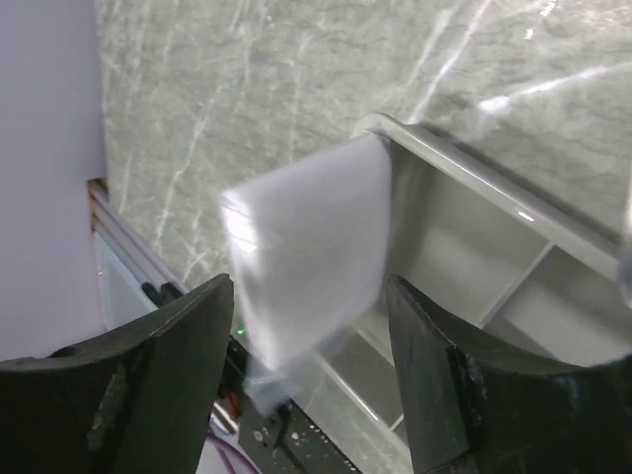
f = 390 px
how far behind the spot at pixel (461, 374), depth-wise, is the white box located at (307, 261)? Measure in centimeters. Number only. 8.0
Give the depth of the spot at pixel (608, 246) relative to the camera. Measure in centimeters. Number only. 13.3
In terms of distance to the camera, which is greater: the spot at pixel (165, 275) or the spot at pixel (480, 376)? spot at pixel (165, 275)
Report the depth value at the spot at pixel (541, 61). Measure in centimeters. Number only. 14.3
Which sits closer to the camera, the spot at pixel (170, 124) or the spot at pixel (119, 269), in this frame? spot at pixel (170, 124)
